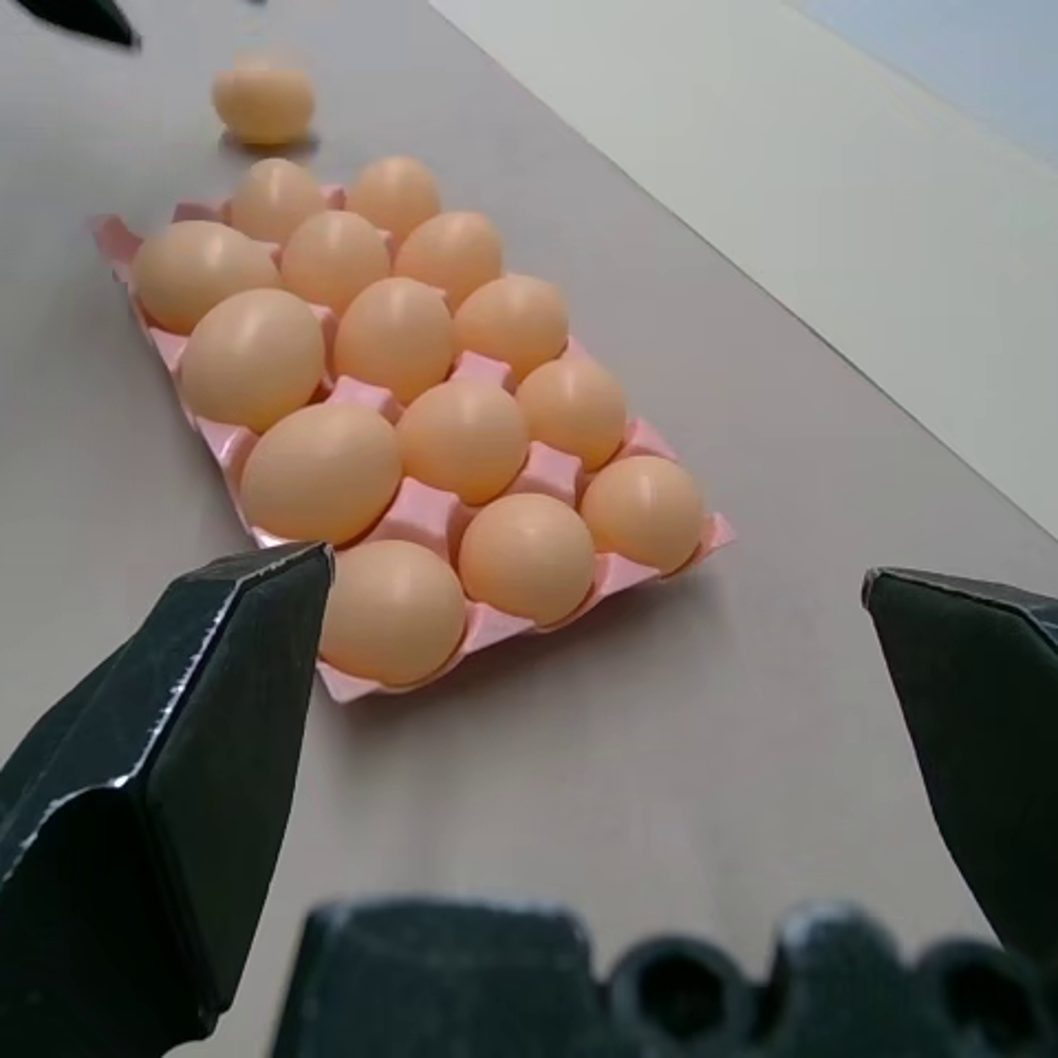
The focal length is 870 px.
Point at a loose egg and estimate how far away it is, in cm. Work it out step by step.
Position in the image: (263, 100)
Endpoints: (214, 108), (314, 108)
Size in pixels = 314 − 214 = 100 px
True size ≈ 4.7 cm
Distance from the camera = focal length × true size ÷ size in pixels = 870 × 4.7 ÷ 100 = 40.9 cm
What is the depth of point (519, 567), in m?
0.238
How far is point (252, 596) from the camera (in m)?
0.075
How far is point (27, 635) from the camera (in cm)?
23.2
